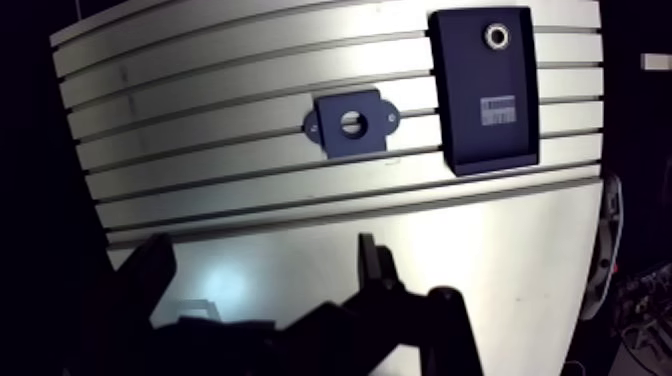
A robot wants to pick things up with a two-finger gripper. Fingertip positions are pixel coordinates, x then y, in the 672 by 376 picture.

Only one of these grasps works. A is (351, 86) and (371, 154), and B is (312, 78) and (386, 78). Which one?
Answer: A

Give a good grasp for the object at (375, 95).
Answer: [[339, 87], [349, 157]]

